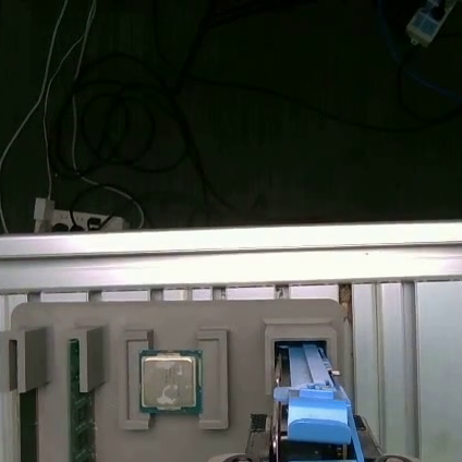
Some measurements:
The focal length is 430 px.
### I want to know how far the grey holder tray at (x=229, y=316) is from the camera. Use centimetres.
27.0

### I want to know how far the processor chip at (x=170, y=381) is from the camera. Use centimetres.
25.8

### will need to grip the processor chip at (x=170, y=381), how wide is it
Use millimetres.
38

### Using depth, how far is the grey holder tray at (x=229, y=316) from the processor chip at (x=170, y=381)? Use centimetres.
5.2

